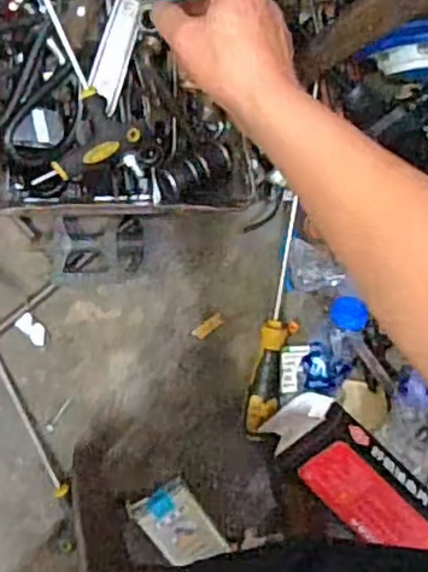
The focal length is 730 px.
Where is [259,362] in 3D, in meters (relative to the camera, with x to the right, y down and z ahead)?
(0.042, 0.070, 0.720)

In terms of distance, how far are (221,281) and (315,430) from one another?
158 mm

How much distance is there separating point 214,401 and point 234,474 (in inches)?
3.03

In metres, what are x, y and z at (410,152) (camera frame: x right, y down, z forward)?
(0.183, -0.126, 0.688)

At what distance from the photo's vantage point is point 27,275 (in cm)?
67.5

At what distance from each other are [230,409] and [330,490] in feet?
0.393

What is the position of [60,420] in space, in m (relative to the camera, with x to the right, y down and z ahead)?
(-0.146, 0.125, 0.714)

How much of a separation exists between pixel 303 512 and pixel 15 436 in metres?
0.271

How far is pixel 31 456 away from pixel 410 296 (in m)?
0.469

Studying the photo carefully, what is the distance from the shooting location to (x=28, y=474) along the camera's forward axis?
0.719m

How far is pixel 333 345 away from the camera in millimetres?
687

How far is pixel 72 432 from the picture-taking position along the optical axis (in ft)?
2.354

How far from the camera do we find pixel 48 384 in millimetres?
705

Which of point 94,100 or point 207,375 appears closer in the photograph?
point 94,100

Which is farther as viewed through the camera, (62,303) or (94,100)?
(62,303)

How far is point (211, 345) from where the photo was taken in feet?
2.400

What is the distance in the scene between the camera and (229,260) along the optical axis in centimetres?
70.9

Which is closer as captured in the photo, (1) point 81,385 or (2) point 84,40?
(2) point 84,40

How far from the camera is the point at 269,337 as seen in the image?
71.1 cm

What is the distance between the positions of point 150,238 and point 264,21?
280 millimetres

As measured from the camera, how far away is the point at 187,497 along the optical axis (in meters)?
0.731
